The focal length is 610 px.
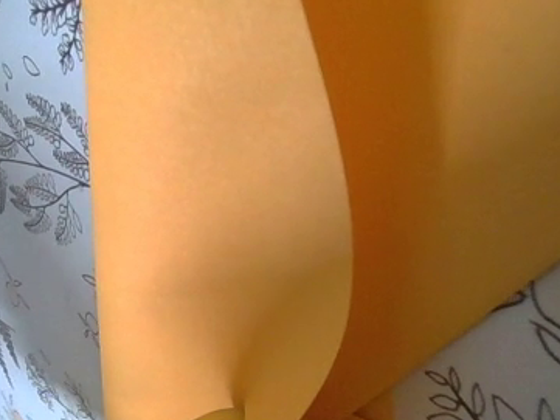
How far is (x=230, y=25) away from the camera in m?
0.069

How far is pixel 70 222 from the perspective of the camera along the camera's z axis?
0.128m

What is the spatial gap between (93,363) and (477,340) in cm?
10.6

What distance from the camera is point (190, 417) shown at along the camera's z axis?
96 mm

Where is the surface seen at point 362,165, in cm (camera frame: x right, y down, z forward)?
(0.9, -0.5, 6.5)

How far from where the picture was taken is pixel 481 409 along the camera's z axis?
0.216 ft

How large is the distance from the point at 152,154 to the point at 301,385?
0.037 meters

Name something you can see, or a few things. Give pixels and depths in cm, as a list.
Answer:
- thin bright orange paper sheet (393, 99): 6.1 cm

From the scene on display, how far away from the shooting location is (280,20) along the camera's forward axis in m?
0.065

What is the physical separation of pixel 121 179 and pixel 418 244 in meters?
0.046

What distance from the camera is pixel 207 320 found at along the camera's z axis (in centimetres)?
8.6

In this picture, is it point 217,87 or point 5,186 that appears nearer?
point 217,87

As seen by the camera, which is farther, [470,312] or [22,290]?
[22,290]

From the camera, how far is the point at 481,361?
6.4 cm

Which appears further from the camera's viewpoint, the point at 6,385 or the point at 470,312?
the point at 6,385

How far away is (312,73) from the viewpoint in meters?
0.065

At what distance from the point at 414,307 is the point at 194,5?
1.69 inches

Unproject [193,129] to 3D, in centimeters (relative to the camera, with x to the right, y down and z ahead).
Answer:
(-1.1, -1.0, 7.6)
